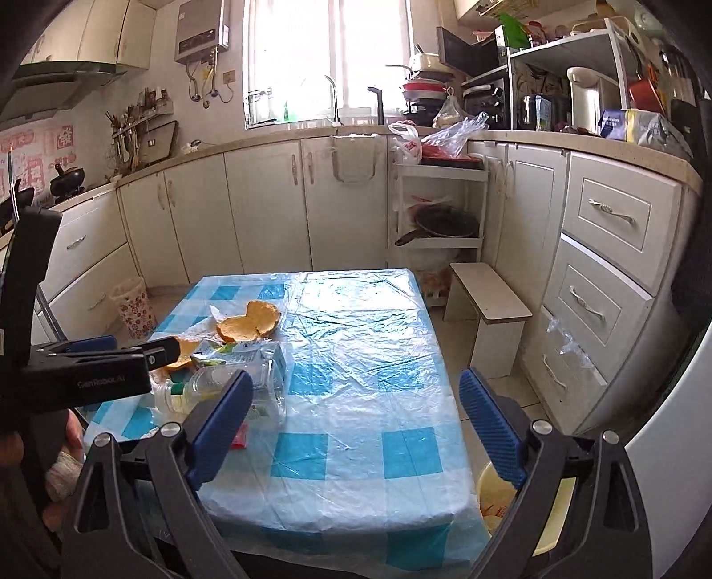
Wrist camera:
Point (544, 348) or point (451, 313): which one is nearer the camera?
a) point (451, 313)
b) point (544, 348)
b

Checking: how far is point (300, 299) from my camera right now?
a) 28.3 inches
b) 57.7 inches
c) 19.8 inches
d) 40.4 inches
c

Depth estimate for point (168, 310), please.
a) 49.4 inches
b) 93.4 inches
c) 176.4 inches
d) 333.4 inches
a

Work out how far point (541, 194) is from the camera's viewpoint.
a) 11.1 inches
b) 23.9 inches
c) 5.2 inches
b

How far does point (197, 389) lie from the point of view of this shot?
a) 9.4 inches
b) 4.8 inches
a

